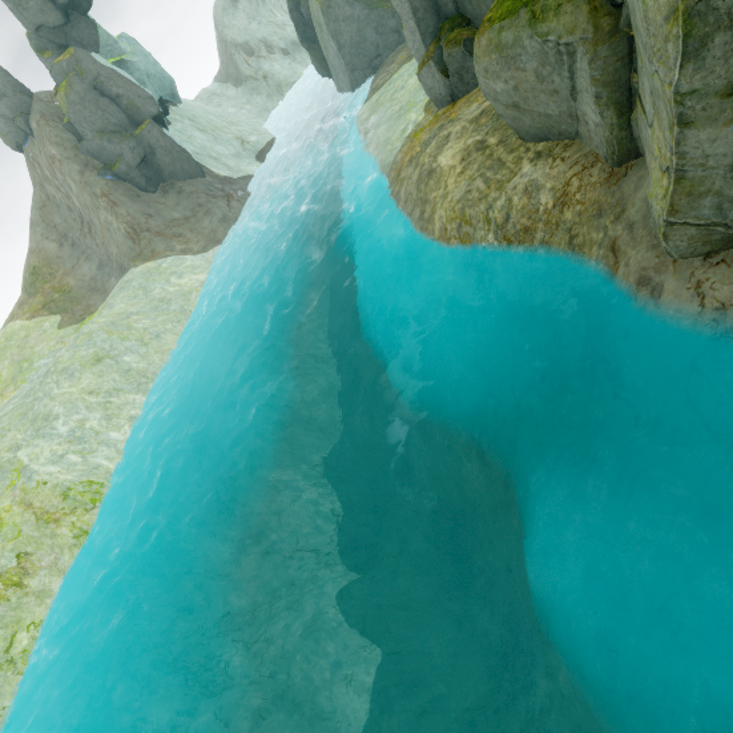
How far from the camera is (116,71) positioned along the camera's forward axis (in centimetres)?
3244

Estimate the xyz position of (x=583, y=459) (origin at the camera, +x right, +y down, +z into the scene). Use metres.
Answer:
(4.26, 1.84, 8.48)

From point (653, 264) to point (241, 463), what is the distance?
16833 millimetres

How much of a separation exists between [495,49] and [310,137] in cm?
4731

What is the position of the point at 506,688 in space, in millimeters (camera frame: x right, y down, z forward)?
(4011, 9287, 12201)

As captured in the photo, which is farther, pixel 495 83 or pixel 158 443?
pixel 158 443

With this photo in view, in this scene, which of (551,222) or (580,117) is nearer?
(580,117)

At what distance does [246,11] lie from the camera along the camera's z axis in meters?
56.4

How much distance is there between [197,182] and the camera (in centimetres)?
3445

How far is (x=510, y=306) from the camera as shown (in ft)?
35.0

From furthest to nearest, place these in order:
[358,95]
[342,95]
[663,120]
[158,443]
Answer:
[342,95] > [358,95] > [158,443] > [663,120]

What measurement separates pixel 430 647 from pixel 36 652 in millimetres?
13941

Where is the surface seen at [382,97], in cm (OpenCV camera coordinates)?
(82, -1439, 2319)

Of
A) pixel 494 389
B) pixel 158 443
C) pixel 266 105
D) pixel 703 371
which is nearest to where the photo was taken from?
pixel 703 371

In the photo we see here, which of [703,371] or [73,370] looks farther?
[73,370]

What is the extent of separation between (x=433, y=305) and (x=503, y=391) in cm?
344

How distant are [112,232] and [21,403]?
15.7m

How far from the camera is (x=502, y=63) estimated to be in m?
8.46

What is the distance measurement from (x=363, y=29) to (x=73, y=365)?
26418mm

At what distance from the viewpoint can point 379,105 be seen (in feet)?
74.5

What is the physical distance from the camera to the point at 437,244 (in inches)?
484

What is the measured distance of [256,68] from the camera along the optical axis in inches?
2192

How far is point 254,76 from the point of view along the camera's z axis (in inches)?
2192
